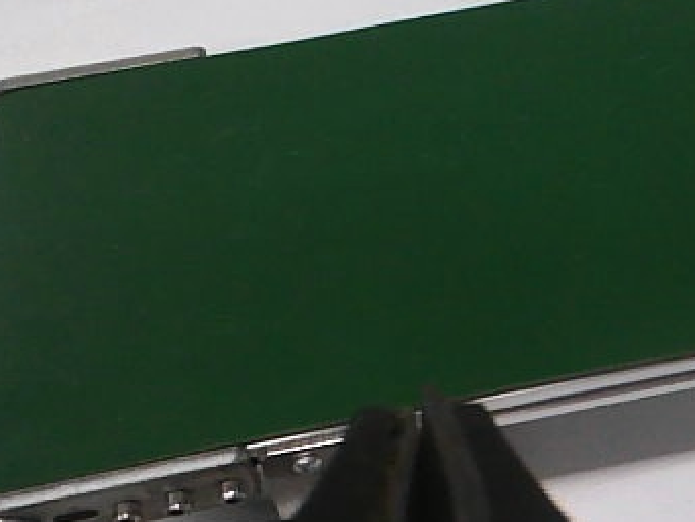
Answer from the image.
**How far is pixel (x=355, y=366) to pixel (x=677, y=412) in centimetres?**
About 12.5cm.

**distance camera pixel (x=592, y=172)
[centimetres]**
About 31.5cm.

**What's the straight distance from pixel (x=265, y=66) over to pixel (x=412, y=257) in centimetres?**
About 9.7cm.

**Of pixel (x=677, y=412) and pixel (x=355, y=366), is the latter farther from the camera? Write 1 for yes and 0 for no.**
0

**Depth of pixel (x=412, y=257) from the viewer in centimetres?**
About 30.6cm.

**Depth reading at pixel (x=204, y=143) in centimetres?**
About 33.9cm.

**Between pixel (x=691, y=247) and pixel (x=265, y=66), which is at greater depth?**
Pixel (x=265, y=66).

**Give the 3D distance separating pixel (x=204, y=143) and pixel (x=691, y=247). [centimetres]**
About 16.2cm.

